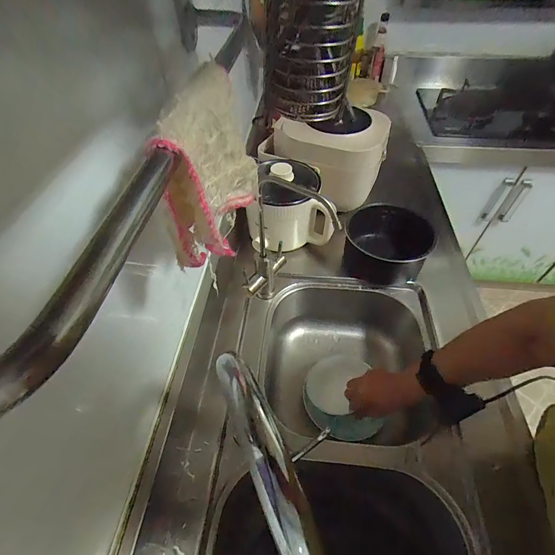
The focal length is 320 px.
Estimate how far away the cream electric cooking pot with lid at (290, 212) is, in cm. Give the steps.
Edge pixels: (289, 160), (288, 252)
Actual size: about 20.6 cm
Size in the image = sqrt((289 - 288)^2 + (252 - 160)^2) = 92 px
Depth = focal length * actual size / size in the image = 320 * 20.6 / 92 = 71.7 cm
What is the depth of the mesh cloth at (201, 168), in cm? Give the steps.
Edge pixels: (191, 77), (234, 255)
Actual size: about 14.3 cm
Size in the image = sqrt((234 - 191)^2 + (255 - 77)^2) = 183 px
Depth = focal length * actual size / size in the image = 320 * 14.3 / 183 = 25.0 cm
